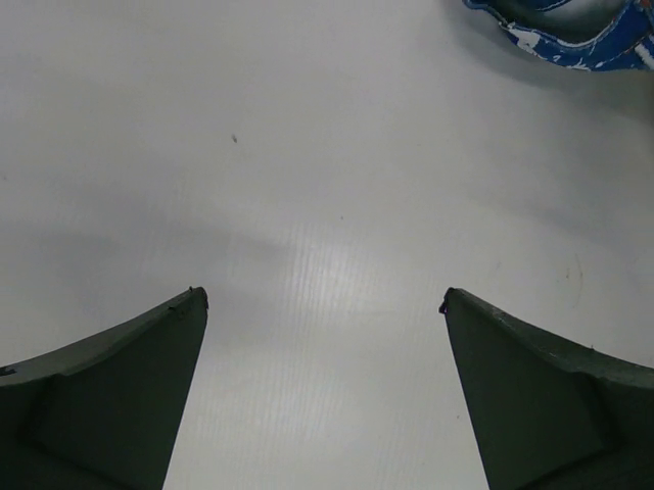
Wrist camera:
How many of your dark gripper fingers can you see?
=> two fingers
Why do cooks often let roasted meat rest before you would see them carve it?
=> Resting helps the meat keep its juices when it is cut.
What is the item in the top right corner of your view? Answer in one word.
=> cloth
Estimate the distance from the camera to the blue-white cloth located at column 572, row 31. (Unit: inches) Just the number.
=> 12
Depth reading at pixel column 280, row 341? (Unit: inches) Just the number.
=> 11
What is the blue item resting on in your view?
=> a pale, whitish surface
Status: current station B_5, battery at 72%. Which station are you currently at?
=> station B_5
